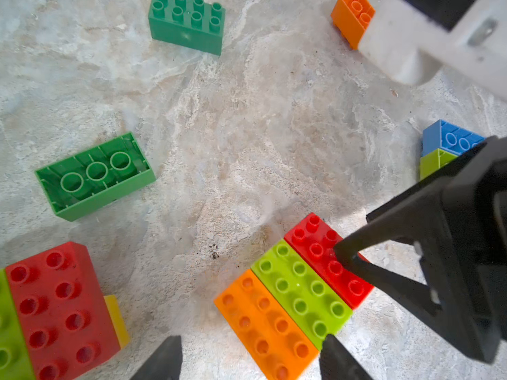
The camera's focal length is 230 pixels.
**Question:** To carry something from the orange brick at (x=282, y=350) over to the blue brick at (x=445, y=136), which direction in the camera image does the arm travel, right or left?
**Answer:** Right

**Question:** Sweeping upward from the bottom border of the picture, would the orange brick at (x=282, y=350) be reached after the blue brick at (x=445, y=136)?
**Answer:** No

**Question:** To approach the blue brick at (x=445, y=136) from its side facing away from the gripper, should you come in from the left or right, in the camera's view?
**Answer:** Right

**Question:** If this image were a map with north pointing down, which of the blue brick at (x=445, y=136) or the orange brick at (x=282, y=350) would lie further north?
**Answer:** The orange brick

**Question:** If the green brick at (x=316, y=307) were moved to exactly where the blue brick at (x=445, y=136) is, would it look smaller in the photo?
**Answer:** Yes

